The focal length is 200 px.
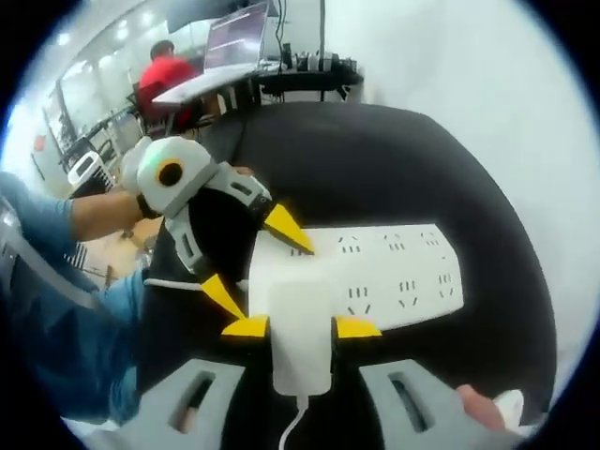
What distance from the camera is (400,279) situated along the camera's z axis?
0.497 feet

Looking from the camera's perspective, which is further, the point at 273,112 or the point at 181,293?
the point at 273,112

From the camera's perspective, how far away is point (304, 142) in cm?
34.1

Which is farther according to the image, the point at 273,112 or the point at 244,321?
the point at 273,112

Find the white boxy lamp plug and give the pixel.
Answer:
(300, 337)

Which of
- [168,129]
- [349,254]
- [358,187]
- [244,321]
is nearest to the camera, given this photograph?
[244,321]

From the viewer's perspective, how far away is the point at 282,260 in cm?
16.9

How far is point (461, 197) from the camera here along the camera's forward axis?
25.9cm

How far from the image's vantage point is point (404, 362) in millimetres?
55

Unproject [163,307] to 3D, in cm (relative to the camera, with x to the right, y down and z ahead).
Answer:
(-14.9, 8.8, 16.2)

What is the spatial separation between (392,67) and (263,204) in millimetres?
954

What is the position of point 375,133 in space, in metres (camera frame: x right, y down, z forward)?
(0.157, -0.200, 0.372)

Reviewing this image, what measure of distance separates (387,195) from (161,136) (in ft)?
5.364

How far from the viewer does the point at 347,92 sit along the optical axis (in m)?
1.051

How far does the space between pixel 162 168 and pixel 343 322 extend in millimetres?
174

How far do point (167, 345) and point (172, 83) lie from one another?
1552 millimetres

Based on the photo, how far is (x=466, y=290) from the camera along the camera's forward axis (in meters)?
0.166

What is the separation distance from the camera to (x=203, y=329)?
15.4 cm
